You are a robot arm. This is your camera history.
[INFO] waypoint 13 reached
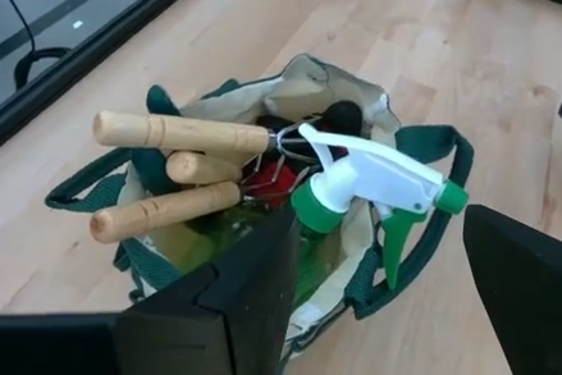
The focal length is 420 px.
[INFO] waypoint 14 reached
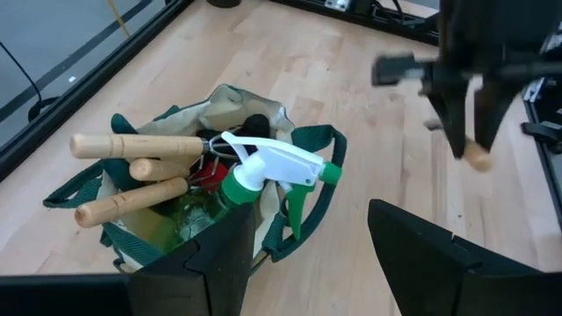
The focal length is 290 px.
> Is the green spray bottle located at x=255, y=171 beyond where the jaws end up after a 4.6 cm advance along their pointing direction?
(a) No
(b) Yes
b
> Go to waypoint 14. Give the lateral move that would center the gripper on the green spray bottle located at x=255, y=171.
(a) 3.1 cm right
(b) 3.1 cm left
b
